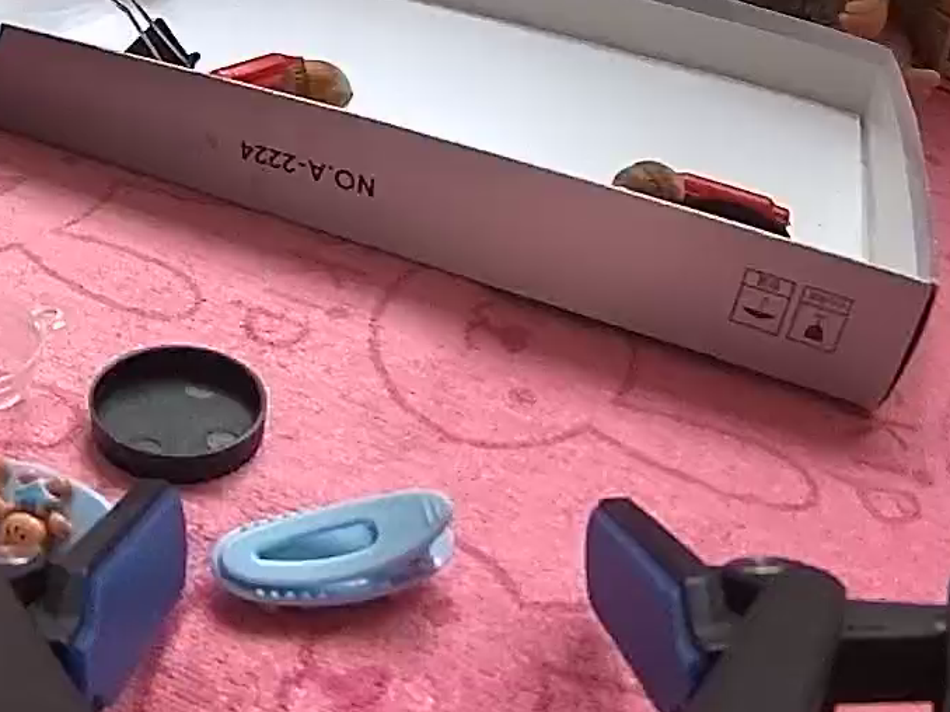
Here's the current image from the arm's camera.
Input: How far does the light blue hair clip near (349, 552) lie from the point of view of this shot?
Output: Roughly 6.4 in.
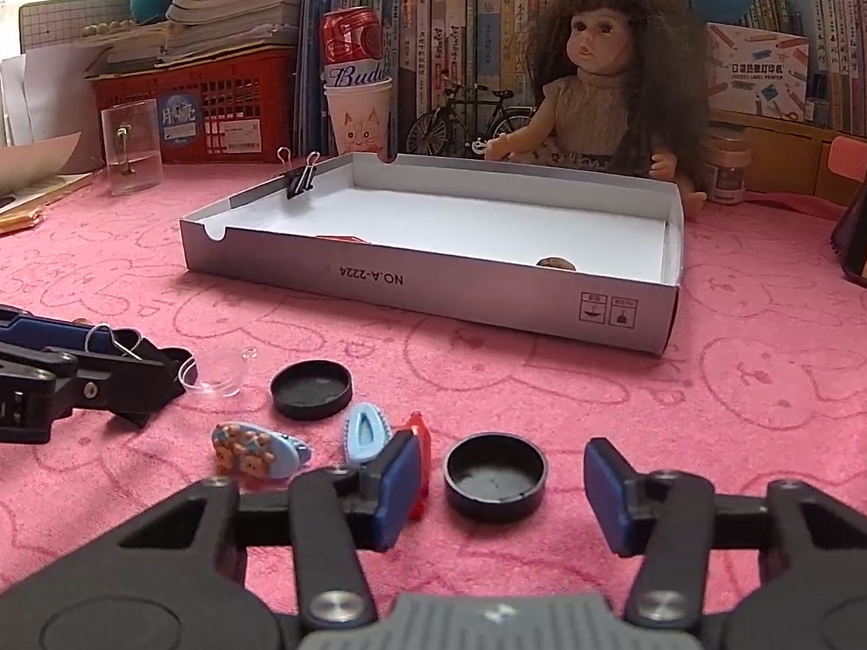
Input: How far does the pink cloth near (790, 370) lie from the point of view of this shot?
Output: Roughly 10.0 in.
